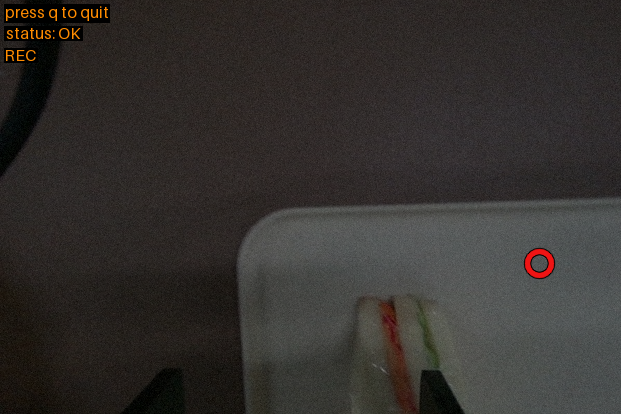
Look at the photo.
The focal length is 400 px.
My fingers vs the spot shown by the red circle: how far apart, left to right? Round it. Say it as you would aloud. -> Right by five inches
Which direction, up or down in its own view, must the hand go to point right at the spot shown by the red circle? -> Up
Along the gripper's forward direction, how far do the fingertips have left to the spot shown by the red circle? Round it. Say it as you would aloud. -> Three inches
